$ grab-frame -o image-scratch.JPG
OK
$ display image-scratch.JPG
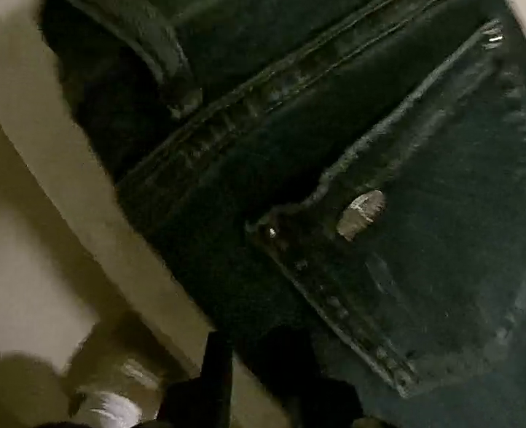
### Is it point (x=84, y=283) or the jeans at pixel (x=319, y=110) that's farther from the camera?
point (x=84, y=283)

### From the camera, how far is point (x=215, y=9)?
12.6 centimeters

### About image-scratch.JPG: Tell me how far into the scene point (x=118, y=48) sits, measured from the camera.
12.4 centimeters

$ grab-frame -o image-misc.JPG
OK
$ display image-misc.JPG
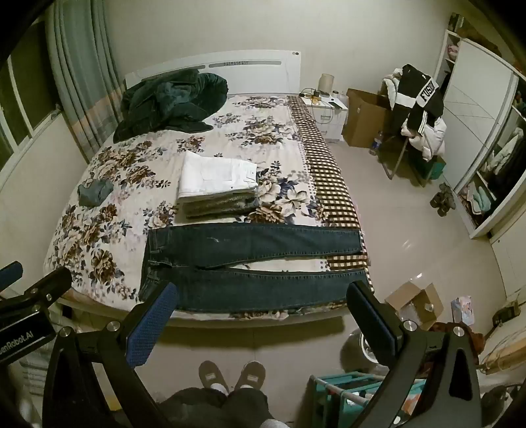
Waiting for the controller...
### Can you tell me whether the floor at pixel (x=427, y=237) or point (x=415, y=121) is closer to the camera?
point (x=415, y=121)

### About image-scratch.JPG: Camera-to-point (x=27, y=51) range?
17.9 centimeters

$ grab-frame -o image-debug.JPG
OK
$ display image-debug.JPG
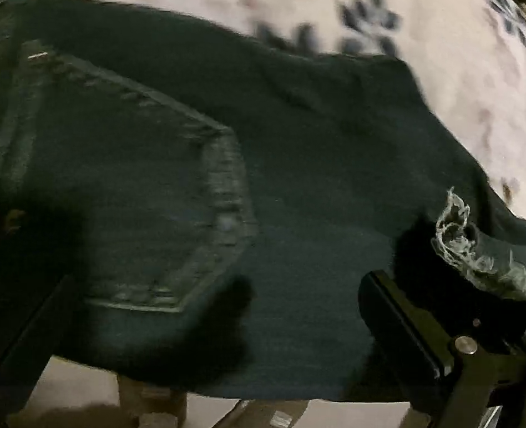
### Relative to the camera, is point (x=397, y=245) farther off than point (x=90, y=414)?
nope

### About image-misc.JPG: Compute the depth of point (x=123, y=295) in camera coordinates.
66.1 centimeters

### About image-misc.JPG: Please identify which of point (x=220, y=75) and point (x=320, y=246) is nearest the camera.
point (x=320, y=246)

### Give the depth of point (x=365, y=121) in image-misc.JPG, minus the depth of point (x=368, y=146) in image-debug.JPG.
157.0 centimeters

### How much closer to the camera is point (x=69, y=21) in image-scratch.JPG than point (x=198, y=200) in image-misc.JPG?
63.8 centimeters

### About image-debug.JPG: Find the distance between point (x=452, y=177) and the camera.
22.0 centimeters

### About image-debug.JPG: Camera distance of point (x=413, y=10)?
21.4 centimeters

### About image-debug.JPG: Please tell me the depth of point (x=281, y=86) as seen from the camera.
17.7 centimeters

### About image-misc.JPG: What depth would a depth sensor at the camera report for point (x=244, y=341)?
98.6 centimeters

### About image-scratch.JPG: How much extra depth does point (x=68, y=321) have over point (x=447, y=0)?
40.1 centimeters

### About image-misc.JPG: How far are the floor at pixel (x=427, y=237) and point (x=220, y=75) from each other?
253.0 centimeters

